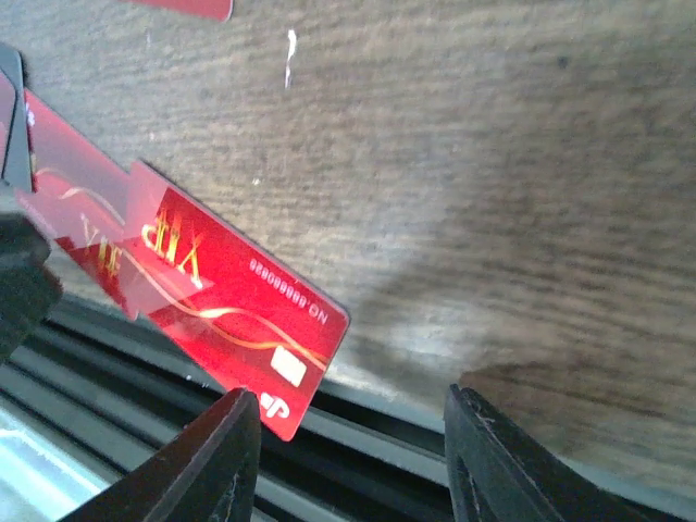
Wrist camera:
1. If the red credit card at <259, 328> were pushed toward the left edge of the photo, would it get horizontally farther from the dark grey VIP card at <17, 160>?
no
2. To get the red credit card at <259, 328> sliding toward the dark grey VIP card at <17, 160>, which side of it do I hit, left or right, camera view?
right
